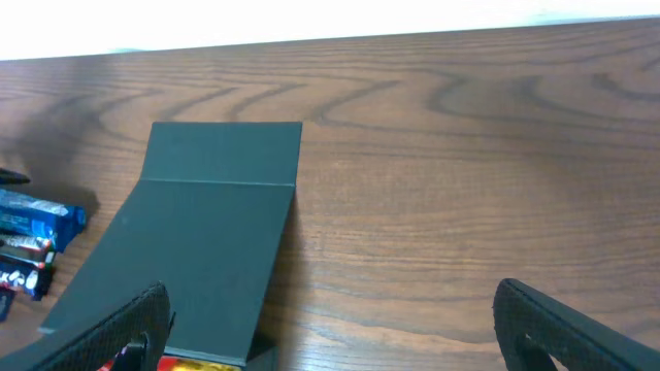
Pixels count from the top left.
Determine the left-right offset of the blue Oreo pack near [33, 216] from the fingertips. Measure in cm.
left 33.4cm
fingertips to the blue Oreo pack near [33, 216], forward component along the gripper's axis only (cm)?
25.2cm
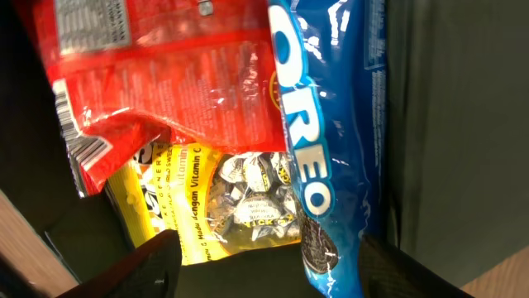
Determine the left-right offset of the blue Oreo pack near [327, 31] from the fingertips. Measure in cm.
right 2.2cm
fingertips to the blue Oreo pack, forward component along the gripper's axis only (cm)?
2.9cm
